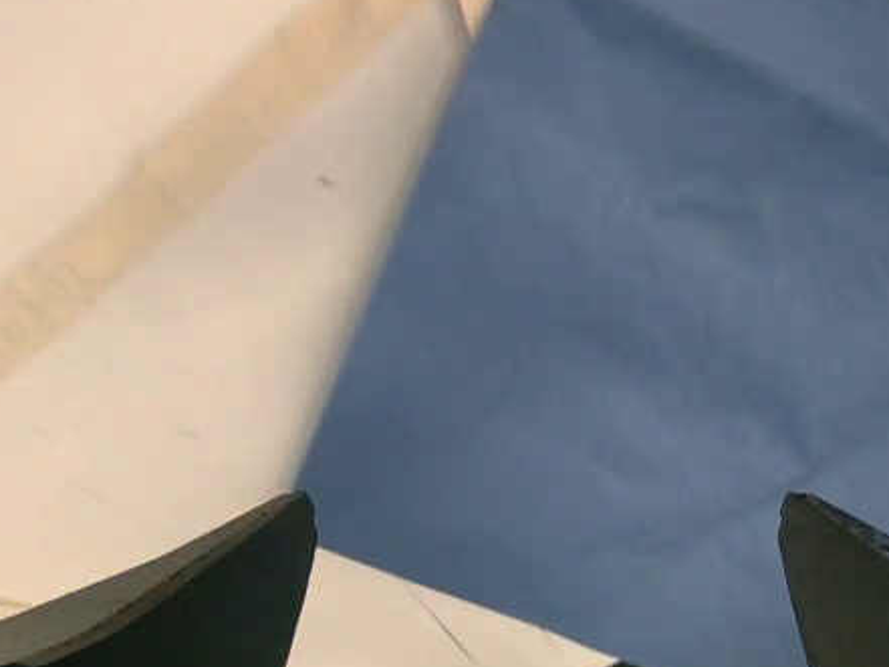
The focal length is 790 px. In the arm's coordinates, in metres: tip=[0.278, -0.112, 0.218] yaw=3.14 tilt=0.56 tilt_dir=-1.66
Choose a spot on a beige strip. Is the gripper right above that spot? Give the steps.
Beige strip: at (335, 33)
Going straight down, the gripper lands at: (528, 312)
Error right in the image ≈ -0.071 m
Error up in the image ≈ 0.108 m
Image right, in the arm's axes = (cos(yaw), sin(yaw)) = (cos(3.14), sin(3.14)) = (-1.000, 0.002)
Image up, in the arm's axes = (-sin(yaw), cos(yaw)) = (-0.002, -1.000)
Move = error right × image right + error up × image up = -0.071 × (-1.000, 0.002) + 0.108 × (-0.002, -1.000) = (0.071, -0.108) m
Target = tip + move = (0.278, -0.112) + (0.071, -0.108) = (0.349, -0.220) m
Distance to move = √(0.071² + (-0.108)²) = 0.129 m
Lined up (within 0.02 m)? 0.129 ≥ 0.02, so no
